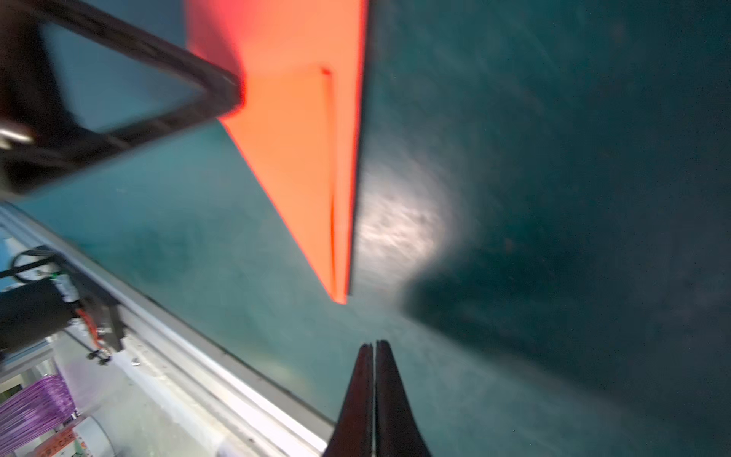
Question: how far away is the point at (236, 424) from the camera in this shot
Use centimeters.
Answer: 22.2 cm

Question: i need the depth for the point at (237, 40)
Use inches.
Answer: 4.4 in

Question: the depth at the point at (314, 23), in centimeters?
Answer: 9.4 cm

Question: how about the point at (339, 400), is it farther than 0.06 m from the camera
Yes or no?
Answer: yes

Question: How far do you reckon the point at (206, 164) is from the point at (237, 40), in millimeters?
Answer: 66 mm

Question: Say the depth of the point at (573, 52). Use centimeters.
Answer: 6.6 cm

